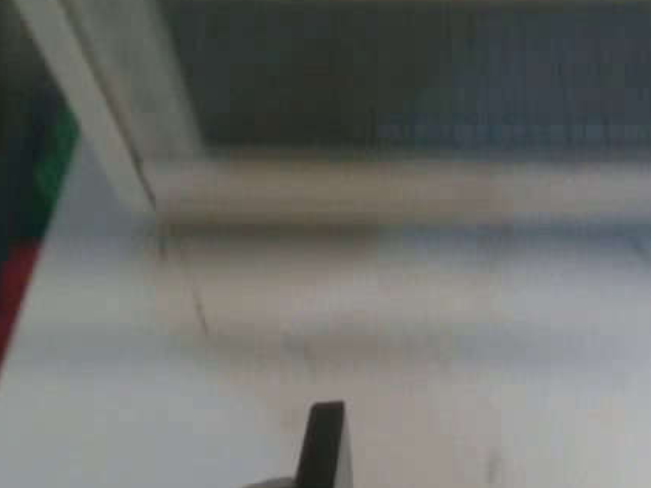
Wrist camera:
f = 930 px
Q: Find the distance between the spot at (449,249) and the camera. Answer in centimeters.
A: 57.0
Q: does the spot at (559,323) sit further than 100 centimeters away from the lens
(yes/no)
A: no
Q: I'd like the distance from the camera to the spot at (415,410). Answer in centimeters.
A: 52.6
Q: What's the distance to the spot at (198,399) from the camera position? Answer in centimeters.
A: 53.2
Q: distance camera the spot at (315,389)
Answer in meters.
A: 0.534
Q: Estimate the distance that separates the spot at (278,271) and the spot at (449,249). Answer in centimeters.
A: 10.6
